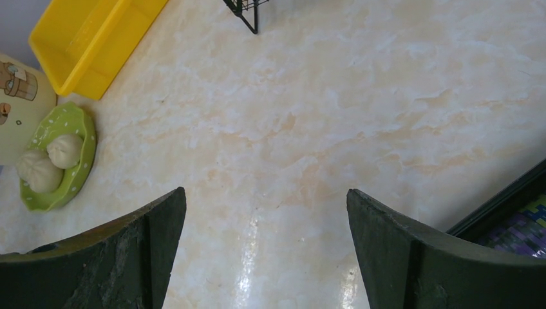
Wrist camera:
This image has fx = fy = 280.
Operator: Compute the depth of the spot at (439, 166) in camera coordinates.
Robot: 22.8 cm
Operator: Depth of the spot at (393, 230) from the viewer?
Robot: 9.4 cm
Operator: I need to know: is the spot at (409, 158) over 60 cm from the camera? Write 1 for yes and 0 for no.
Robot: 0
